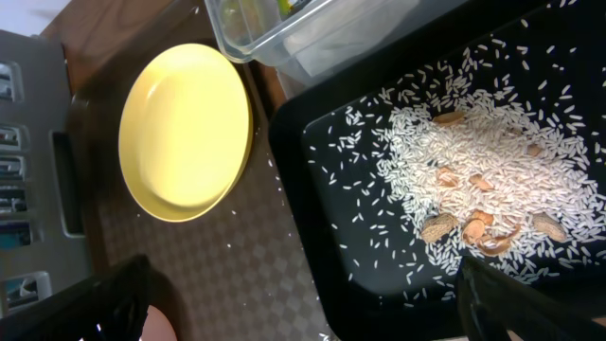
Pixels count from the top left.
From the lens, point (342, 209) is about 25.2cm away.
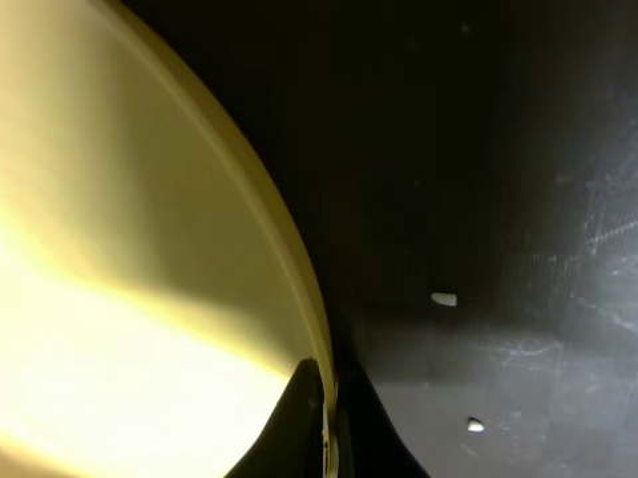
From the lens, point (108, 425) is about 13.5cm away.
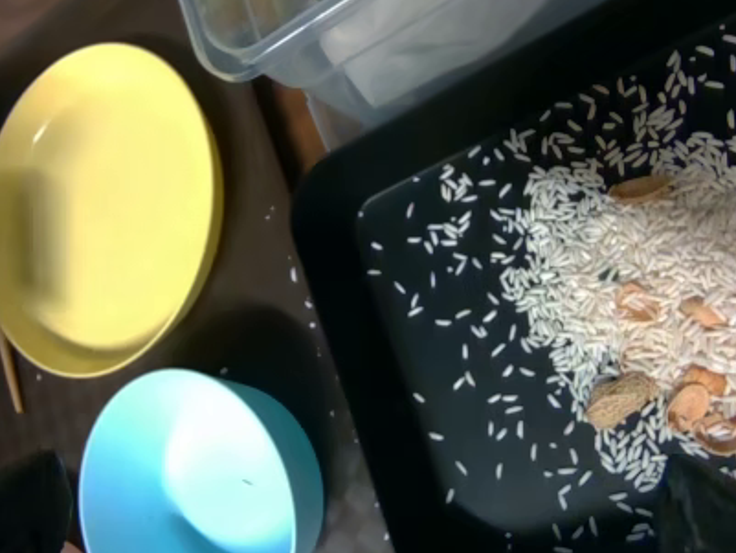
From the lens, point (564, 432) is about 22.8cm away.
